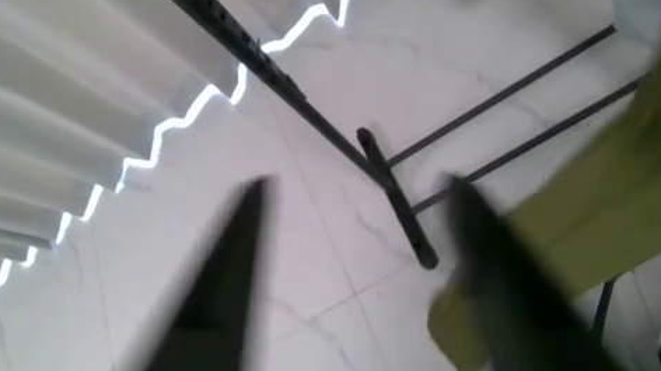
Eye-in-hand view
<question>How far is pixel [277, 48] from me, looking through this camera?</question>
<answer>around 1.47 m</answer>
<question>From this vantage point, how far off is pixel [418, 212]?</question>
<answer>around 1.10 m</answer>
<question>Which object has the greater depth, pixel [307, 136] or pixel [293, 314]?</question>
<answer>pixel [307, 136]</answer>
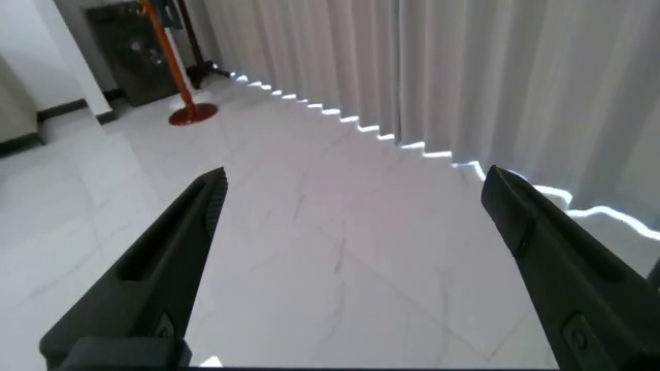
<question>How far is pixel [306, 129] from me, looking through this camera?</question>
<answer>around 2.21 m</answer>
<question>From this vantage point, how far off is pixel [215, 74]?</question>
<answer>around 3.45 m</answer>
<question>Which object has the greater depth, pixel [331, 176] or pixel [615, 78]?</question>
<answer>pixel [331, 176]</answer>
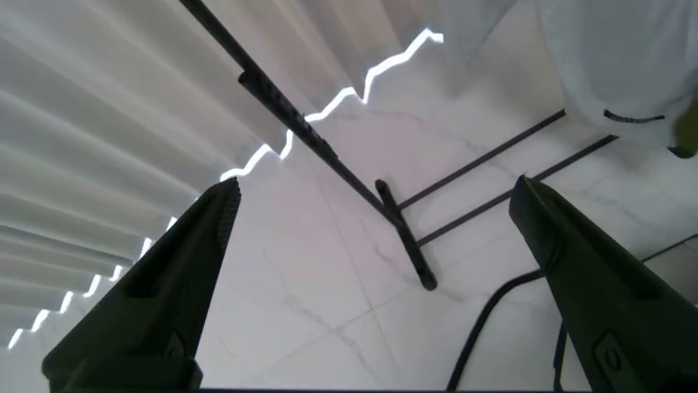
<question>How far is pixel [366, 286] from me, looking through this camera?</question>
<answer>around 1.12 m</answer>
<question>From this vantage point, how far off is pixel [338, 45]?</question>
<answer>around 1.31 m</answer>
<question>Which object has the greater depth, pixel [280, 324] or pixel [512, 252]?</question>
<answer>pixel [280, 324]</answer>
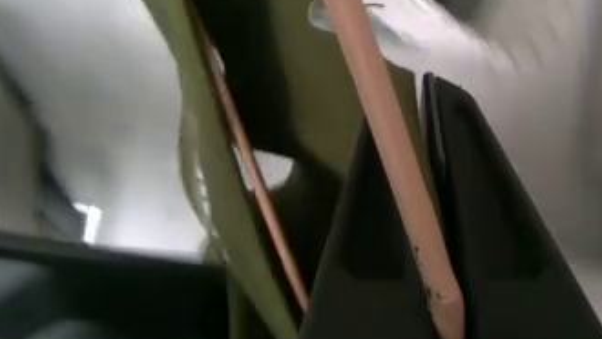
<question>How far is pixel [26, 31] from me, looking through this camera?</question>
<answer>around 0.93 m</answer>
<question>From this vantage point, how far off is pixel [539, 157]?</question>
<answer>around 1.25 m</answer>
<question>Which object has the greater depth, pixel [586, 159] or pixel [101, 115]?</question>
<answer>pixel [586, 159]</answer>
